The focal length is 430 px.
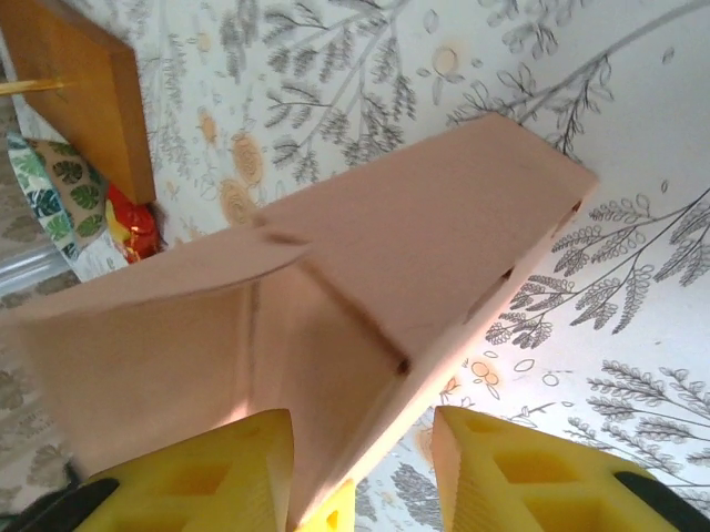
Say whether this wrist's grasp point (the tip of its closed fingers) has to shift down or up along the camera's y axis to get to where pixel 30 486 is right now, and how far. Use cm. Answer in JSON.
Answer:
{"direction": "down", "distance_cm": 27.8}

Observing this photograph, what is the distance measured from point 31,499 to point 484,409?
70.3 cm

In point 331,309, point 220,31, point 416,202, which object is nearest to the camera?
point 331,309

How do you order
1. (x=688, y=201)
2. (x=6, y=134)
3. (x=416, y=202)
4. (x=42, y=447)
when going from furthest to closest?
(x=42, y=447), (x=6, y=134), (x=688, y=201), (x=416, y=202)

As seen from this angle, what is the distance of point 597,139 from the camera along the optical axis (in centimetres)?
12.8

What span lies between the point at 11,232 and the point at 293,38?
0.731 meters

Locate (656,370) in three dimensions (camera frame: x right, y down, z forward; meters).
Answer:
(0.101, 0.036, 0.145)

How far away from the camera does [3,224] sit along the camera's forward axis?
66.9cm

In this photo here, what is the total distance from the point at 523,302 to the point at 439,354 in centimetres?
10.0

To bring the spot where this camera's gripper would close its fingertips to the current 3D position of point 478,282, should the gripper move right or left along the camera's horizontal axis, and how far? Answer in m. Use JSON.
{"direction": "right", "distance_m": 0.022}

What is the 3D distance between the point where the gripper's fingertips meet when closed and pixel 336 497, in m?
0.054

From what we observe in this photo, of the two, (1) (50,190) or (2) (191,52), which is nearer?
(2) (191,52)

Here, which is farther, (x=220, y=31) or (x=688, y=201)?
(x=220, y=31)

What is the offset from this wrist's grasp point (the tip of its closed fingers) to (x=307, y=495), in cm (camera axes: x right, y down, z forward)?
(-1.5, 2.5, 2.1)

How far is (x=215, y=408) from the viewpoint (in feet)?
0.368

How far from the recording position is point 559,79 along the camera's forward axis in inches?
5.01

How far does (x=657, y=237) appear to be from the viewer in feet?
0.420

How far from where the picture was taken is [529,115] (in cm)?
13.7

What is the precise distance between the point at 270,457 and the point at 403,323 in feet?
0.106

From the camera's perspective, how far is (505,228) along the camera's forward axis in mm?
99

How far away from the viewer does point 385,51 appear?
162mm

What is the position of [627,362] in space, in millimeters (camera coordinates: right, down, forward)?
(94, 34, 151)

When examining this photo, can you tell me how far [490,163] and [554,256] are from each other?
53 mm

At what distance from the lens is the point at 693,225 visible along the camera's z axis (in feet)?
0.396

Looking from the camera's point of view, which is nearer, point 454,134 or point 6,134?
point 454,134

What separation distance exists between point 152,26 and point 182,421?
0.250 meters

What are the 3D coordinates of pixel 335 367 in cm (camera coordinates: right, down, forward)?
(-0.4, 1.9, 8.3)
